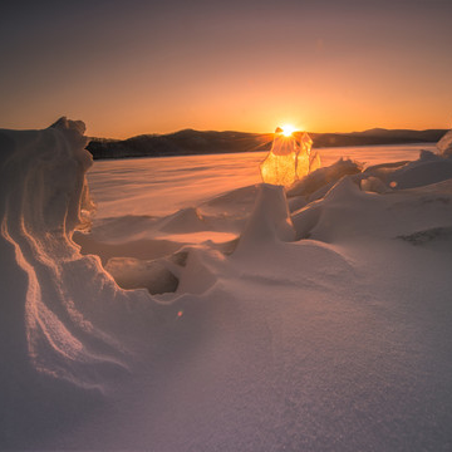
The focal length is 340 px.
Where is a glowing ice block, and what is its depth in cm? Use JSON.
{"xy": [289, 160], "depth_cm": 294.7}
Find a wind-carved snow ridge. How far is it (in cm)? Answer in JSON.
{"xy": [59, 256], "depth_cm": 109.4}
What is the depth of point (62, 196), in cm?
124.3
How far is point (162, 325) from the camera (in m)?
0.996
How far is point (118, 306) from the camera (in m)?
1.025
